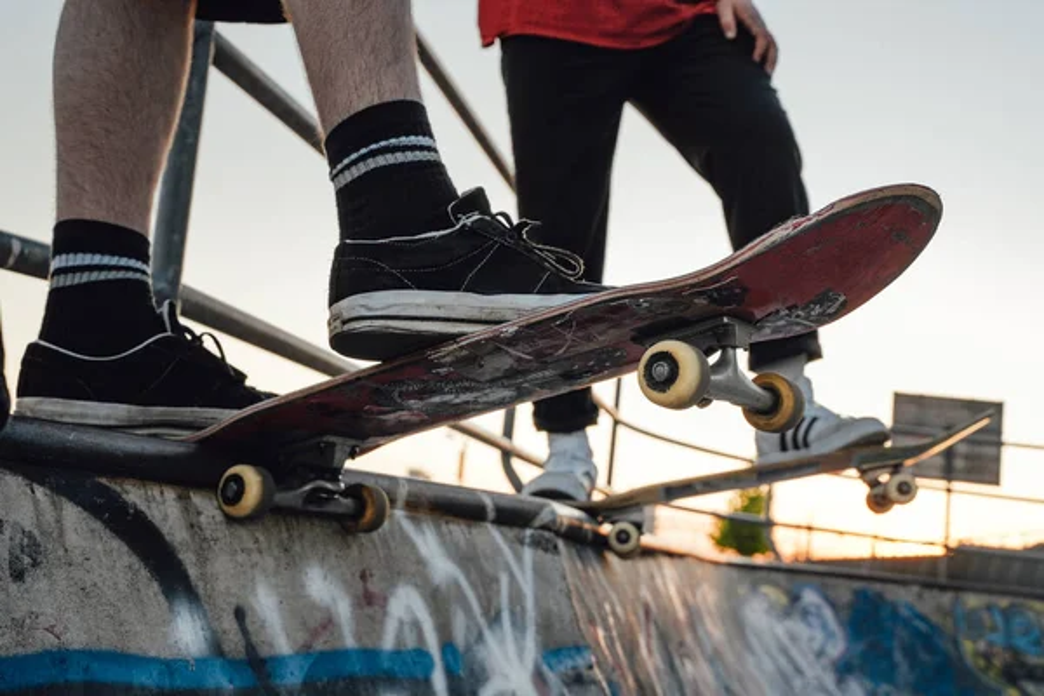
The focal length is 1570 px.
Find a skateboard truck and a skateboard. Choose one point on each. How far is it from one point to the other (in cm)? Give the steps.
Skateboard truck: pixel (305, 488), depth ~ 165.1 cm
Skateboard: pixel (583, 352), depth ~ 156.8 cm
Gap across the image ~ 32.2 cm
Depth gap = 165.1 - 156.8 = 8.3 cm
Distance = sqrt(gap across the image**2 + depth gap**2) = sqrt(32.2**2 + 8.3**2) = 33.3 cm
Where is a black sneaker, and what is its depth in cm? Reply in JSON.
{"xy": [444, 282], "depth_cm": 154.8}
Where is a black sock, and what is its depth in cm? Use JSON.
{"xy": [388, 173], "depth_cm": 156.4}
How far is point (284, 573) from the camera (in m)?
1.593
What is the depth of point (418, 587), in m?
1.750
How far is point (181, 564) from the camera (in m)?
1.480
